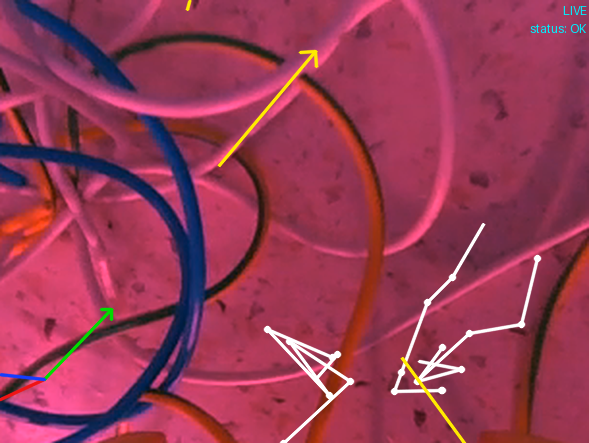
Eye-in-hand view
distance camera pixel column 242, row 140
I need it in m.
0.113

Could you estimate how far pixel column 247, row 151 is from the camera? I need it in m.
0.113

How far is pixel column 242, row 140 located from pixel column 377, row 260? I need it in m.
0.027

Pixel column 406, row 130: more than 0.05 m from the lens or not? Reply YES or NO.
YES.

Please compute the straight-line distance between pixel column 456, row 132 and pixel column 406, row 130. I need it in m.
0.007

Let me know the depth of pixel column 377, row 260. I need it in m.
0.108

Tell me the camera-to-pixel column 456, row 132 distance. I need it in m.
0.106

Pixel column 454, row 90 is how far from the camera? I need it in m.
0.105

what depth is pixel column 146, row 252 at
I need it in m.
0.117

